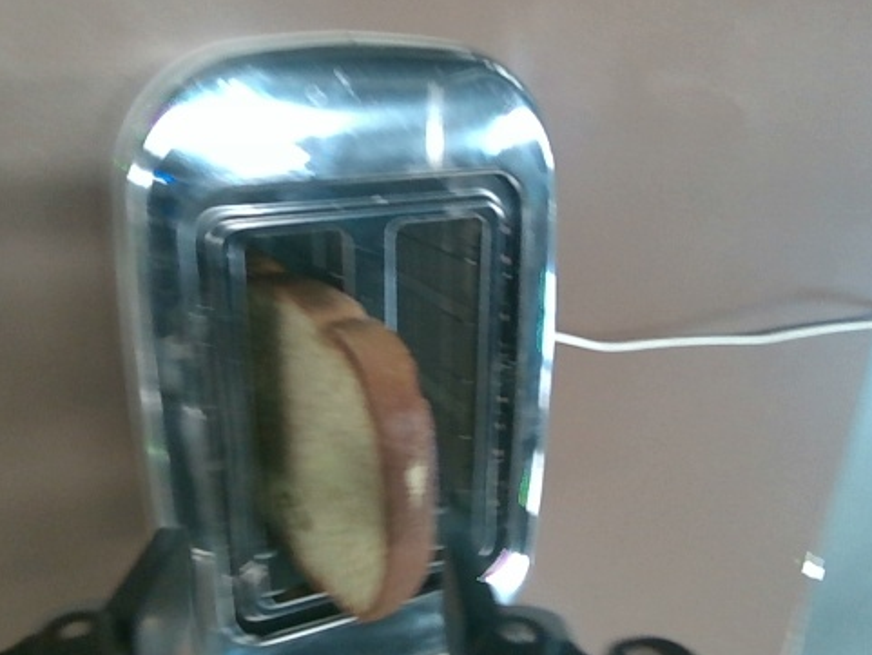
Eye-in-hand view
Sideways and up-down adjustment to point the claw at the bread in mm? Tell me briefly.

It needs 1 mm to the right and 12 mm up.

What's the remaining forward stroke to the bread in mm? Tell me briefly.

It's 58 mm.

